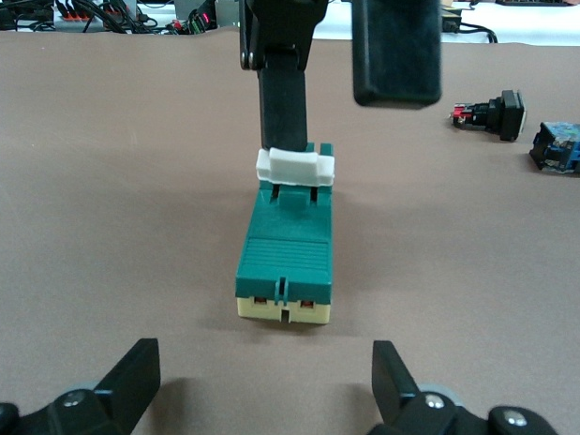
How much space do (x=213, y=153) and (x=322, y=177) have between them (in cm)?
14.1

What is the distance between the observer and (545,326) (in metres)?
0.175

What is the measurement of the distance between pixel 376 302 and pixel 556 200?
0.588 ft

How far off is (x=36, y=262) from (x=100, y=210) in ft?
0.170

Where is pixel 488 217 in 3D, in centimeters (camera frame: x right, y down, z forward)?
(13.5, 0.0, 24.5)

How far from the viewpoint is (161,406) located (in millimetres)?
140

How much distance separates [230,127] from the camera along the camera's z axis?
13.75 inches

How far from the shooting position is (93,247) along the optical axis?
8.34 inches

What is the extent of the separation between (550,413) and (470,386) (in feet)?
0.096

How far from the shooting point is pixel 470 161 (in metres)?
0.307

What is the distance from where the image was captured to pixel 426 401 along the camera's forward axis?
104mm

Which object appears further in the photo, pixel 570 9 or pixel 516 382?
pixel 570 9

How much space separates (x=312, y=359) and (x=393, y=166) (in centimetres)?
19.0

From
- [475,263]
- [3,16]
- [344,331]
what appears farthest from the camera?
[3,16]

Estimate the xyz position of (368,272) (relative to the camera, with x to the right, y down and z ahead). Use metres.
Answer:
(0.044, 0.031, 0.202)

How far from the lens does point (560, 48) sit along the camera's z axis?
2.109 ft

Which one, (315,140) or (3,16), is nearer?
(315,140)

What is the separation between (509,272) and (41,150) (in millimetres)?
361

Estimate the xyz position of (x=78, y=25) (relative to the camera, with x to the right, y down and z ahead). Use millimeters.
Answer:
(-409, -370, 700)

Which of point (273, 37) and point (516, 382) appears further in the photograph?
point (273, 37)

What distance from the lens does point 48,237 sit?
0.218 meters

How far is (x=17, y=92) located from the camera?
1.366ft

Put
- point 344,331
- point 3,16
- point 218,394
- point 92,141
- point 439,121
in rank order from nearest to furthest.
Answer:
1. point 218,394
2. point 344,331
3. point 92,141
4. point 439,121
5. point 3,16
